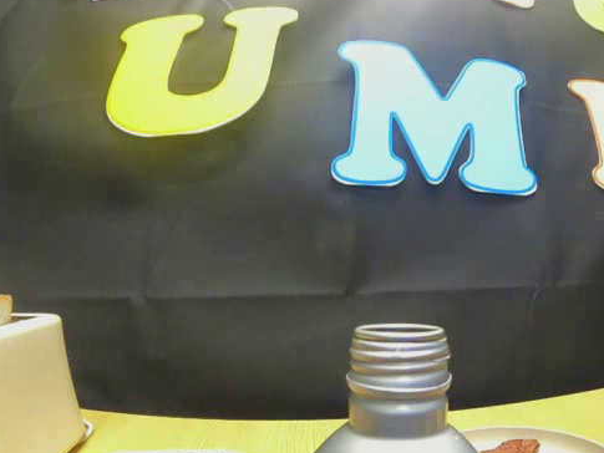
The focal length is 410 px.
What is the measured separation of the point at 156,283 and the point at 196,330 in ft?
0.317

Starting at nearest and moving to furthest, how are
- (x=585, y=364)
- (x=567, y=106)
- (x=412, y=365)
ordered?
(x=412, y=365), (x=585, y=364), (x=567, y=106)

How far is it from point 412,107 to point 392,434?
0.600 meters

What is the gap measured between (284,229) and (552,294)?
1.397 feet

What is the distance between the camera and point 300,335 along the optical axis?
1.761 feet

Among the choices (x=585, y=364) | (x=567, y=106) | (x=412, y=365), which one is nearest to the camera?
(x=412, y=365)

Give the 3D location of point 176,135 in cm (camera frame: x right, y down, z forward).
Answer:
(-19.7, -16.6, 59.8)

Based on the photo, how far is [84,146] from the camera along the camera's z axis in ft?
1.976

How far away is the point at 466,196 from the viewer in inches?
22.63

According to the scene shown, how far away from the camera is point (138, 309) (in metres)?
0.552

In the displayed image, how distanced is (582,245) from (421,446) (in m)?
0.637

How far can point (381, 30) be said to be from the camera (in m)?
0.642

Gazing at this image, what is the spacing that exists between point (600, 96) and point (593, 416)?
695mm

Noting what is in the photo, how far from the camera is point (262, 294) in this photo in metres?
0.549

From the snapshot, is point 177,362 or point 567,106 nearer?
point 177,362

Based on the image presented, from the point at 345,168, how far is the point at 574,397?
50.1cm

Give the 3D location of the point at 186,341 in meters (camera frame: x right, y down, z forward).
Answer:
(-0.169, 0.175, 0.541)

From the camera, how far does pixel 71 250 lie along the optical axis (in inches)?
22.51

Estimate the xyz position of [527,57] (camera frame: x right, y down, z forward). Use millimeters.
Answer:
(392, -399, 640)

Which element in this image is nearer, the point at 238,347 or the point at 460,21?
the point at 238,347

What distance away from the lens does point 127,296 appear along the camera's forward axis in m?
0.555

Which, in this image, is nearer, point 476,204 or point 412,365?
point 412,365

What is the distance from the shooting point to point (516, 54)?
0.640 metres
